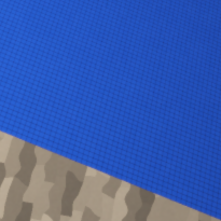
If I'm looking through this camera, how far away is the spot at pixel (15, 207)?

0.53 m

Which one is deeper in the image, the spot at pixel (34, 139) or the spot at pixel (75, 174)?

the spot at pixel (34, 139)

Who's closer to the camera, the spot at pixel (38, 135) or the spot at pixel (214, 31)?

the spot at pixel (38, 135)

